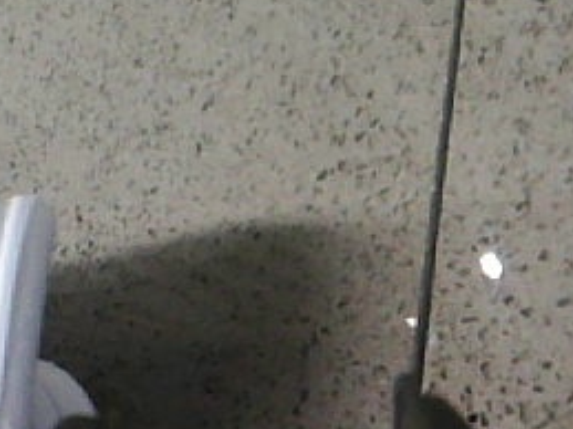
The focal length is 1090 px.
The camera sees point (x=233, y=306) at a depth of 26.7 cm.
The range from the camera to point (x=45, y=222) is 20.2 cm.
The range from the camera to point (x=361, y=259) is 24.9 cm.
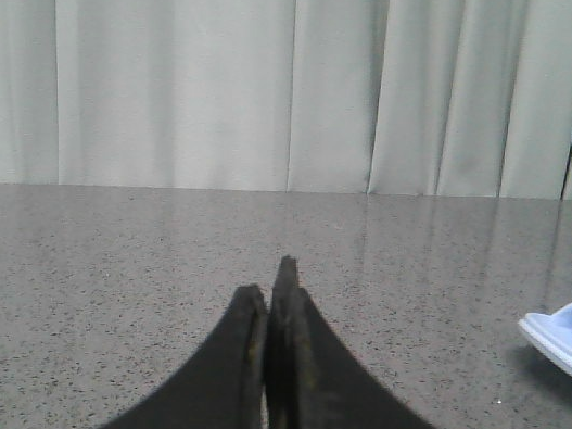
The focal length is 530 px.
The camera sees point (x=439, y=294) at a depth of 43.8 cm.
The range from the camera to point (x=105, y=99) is 70.1 cm.
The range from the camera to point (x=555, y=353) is 29.7 cm.
